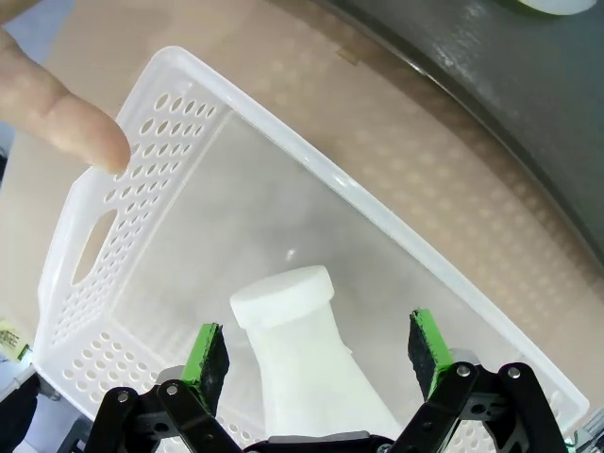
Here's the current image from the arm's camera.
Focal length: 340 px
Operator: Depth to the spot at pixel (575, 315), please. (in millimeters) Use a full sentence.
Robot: The spot at pixel (575, 315) appears at a camera distance of 191 mm.
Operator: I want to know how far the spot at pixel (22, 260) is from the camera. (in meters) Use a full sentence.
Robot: Seen from the camera, the spot at pixel (22, 260) lies at a depth of 0.228 m.
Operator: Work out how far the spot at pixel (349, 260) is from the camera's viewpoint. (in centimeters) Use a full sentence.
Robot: The distance from the camera to the spot at pixel (349, 260) is 19.5 cm.
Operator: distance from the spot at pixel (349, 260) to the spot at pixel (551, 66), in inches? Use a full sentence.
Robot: From the spot at pixel (349, 260) to the spot at pixel (551, 66) it is 6.8 in.
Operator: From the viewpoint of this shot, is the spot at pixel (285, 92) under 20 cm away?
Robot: Yes
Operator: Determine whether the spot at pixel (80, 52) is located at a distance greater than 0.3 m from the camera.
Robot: No
